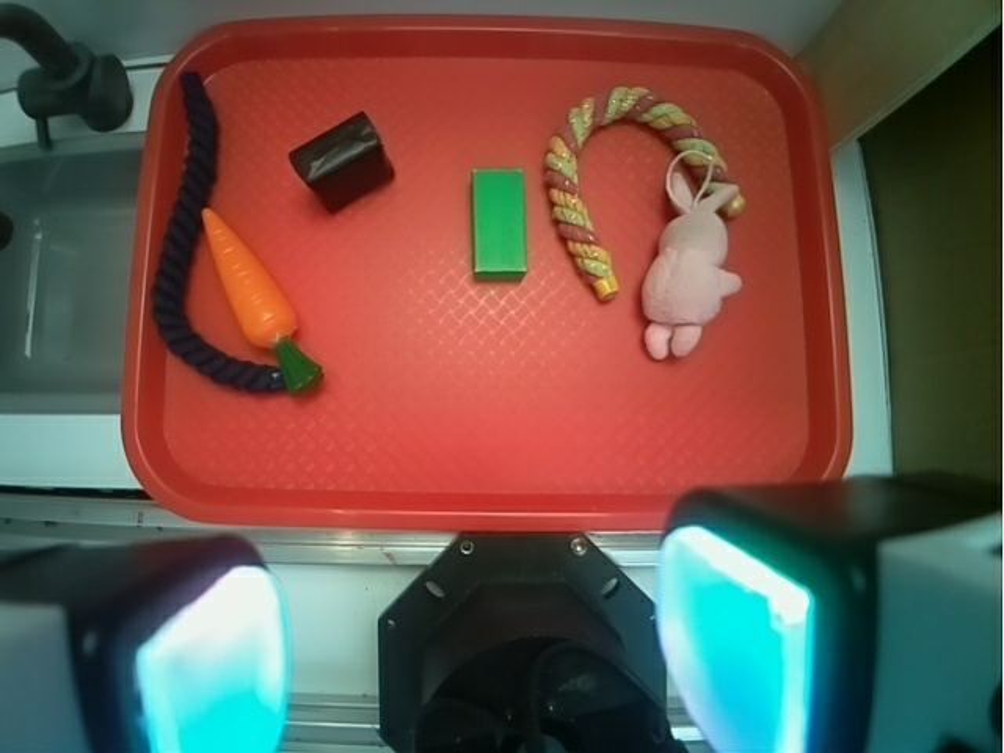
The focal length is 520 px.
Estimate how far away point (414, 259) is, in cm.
29.6
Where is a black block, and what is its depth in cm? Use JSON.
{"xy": [342, 162], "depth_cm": 26.1}
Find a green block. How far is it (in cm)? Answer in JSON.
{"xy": [499, 225], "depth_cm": 28.1}
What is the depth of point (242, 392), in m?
0.289
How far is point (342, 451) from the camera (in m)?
0.287
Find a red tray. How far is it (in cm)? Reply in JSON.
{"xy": [472, 455], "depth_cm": 28.7}
